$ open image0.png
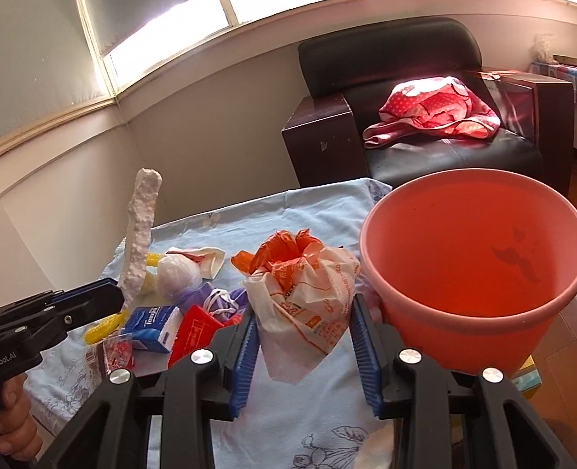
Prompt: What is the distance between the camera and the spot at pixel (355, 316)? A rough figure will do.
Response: Approx. 4 in.

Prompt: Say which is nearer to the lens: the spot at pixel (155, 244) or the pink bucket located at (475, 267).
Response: The pink bucket located at (475, 267).

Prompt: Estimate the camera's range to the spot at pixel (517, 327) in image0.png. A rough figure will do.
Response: Approx. 5 in.

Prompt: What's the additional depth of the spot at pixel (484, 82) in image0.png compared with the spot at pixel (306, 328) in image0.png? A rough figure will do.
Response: Approx. 25 in.

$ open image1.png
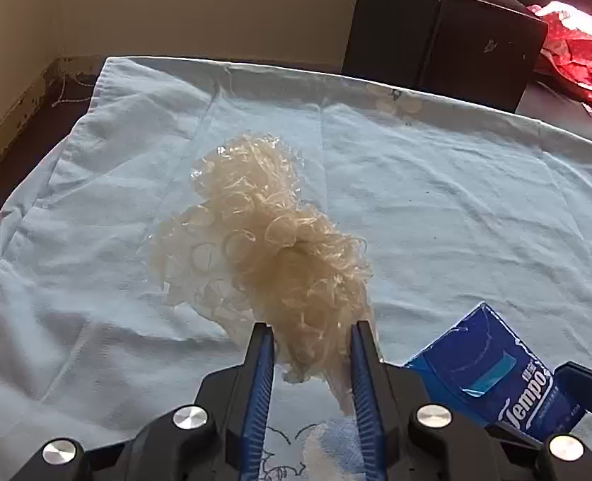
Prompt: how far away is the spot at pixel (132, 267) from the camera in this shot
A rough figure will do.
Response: Approx. 9 in.

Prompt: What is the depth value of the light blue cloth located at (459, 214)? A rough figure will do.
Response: Approx. 11 in.

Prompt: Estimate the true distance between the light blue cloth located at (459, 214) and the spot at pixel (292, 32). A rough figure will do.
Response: Approx. 45 in.

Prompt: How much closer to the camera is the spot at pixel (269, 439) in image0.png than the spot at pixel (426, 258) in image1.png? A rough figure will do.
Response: 3 in.

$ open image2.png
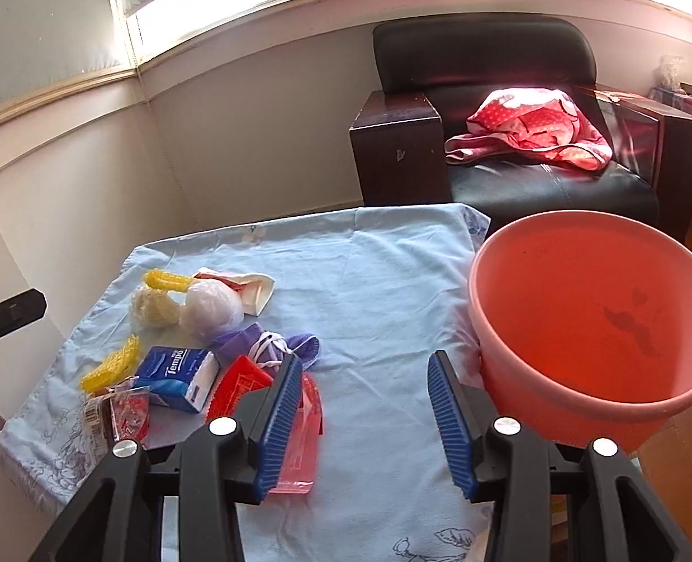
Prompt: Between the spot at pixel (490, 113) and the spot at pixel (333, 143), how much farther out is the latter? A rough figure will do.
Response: Approx. 22 in.

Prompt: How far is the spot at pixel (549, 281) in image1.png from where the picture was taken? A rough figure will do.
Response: Approx. 10 in.

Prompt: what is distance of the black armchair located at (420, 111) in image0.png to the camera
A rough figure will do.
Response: Approx. 32 in.

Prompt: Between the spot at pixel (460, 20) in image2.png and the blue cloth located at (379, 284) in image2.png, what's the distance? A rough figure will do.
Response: Approx. 44 in.

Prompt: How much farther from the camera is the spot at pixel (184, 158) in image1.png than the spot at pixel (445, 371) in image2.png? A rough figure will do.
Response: 7 in.

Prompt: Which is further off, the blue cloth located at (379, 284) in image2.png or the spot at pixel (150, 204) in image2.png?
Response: The spot at pixel (150, 204) in image2.png.

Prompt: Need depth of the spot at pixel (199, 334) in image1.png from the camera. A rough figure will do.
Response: Approx. 8 in.

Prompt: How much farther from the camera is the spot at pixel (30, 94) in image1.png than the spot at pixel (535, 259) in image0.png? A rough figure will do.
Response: 33 in.

